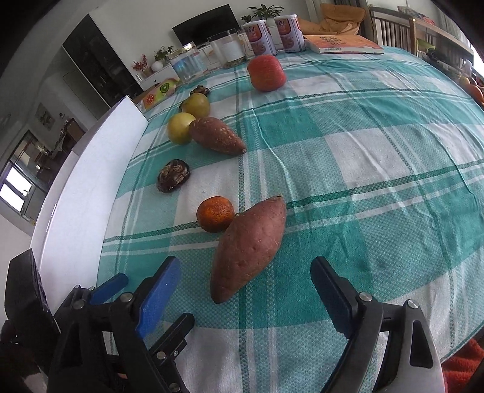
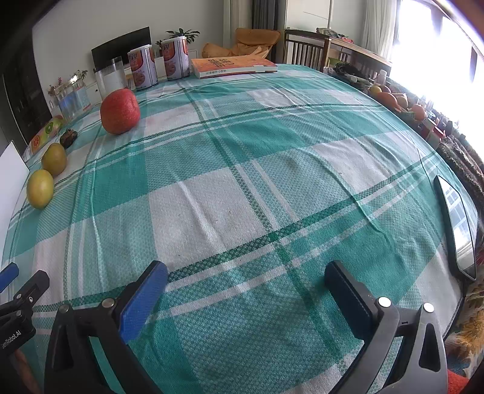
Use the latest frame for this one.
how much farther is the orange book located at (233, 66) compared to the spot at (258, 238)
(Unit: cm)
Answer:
Estimated 22.7 cm.
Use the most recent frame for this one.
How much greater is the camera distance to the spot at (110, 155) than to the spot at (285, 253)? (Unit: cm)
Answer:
Roughly 6.4 cm farther from the camera.
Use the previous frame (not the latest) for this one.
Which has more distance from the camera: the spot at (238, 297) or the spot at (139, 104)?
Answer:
I think the spot at (139, 104).
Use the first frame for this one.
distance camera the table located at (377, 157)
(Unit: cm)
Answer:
Roughly 14.9 cm from the viewpoint.
